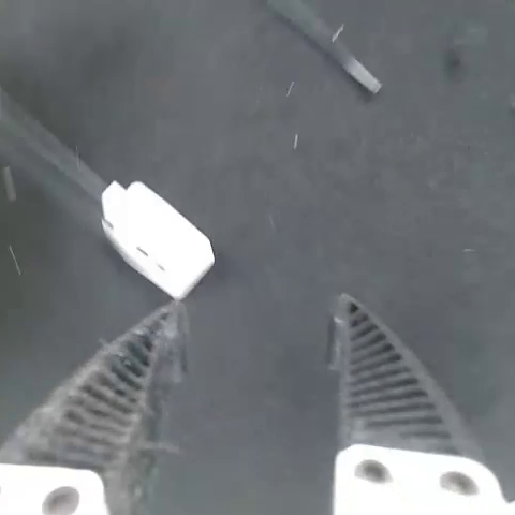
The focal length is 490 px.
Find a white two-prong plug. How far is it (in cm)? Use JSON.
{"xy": [158, 253], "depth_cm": 22.9}
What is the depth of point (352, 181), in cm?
26.8
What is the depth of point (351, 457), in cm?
7.6
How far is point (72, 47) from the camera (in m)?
0.23
